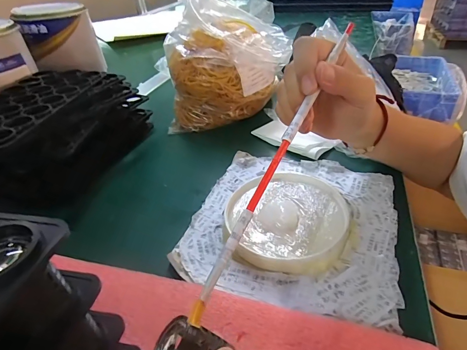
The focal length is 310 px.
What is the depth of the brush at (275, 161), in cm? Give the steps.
Edge pixels: (350, 23), (193, 326)
Actual span across the view ≈ 22.2 cm
Apparent span = sqrt((350 - 193)^2 + (326 - 23)^2) = 341 px
Distance = focal length * actual span / apparent span = 310 * 22.2 / 341 = 20.2 cm
